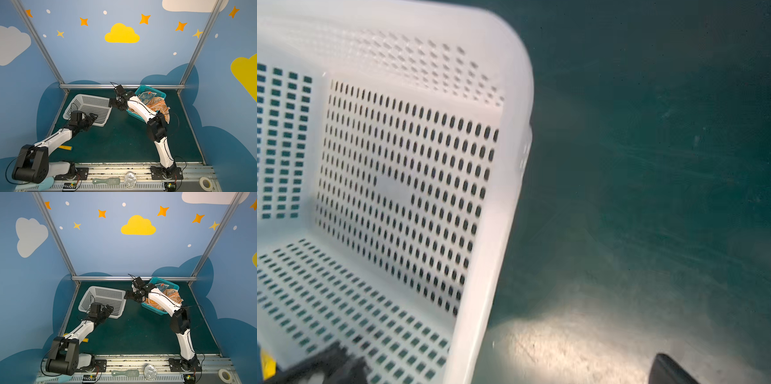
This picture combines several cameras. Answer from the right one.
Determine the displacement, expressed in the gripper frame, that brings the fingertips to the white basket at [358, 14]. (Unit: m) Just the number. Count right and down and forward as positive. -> [-0.077, -0.104, +0.134]
